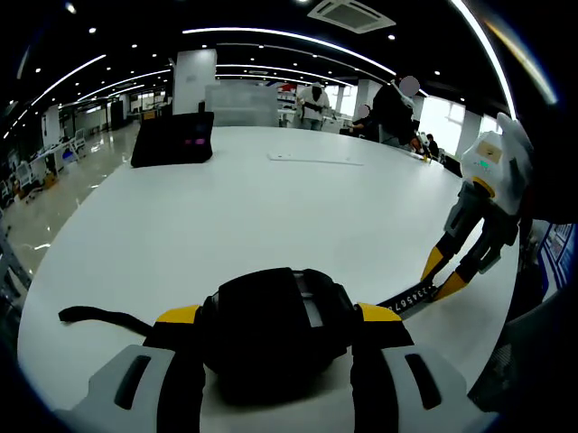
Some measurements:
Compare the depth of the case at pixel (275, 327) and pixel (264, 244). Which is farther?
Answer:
pixel (264, 244)
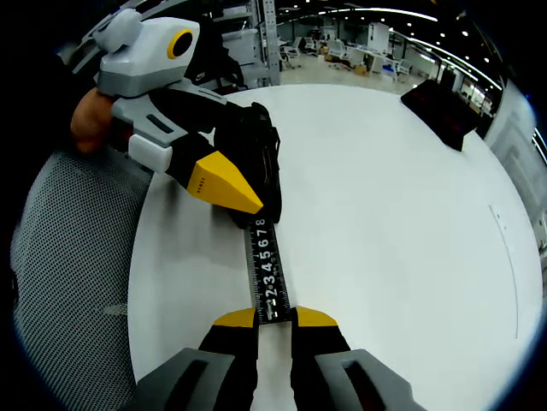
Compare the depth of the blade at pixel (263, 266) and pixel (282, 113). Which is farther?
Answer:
pixel (282, 113)
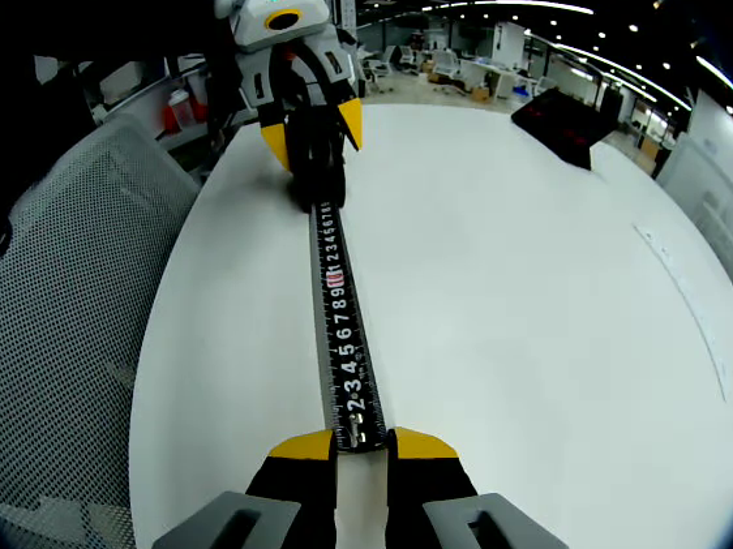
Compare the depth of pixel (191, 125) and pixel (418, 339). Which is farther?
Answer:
pixel (191, 125)
